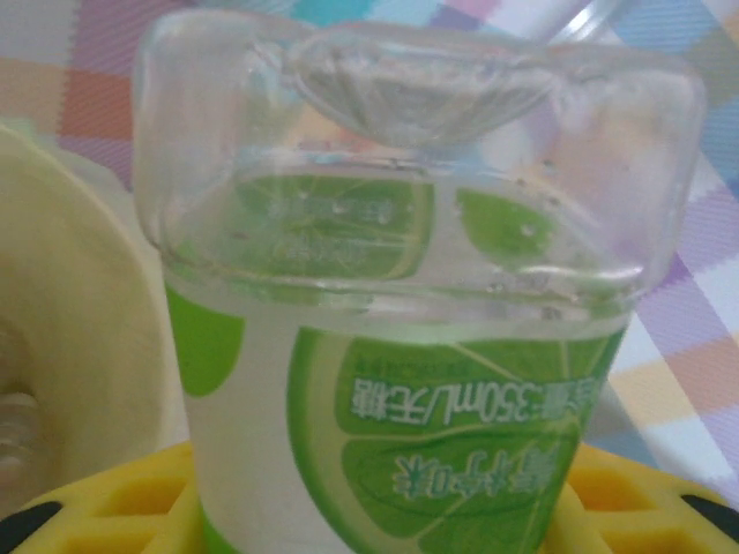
closer one (pixel (704,336), pixel (591,454)): pixel (591,454)
Distance (pixel (591,454), pixel (163,346)) (millimetres): 177
distant one of pixel (35,336), pixel (565,502): pixel (35,336)
pixel (163,346) depth estimate (millimetres): 199
range to pixel (86,95) (millimetres): 425
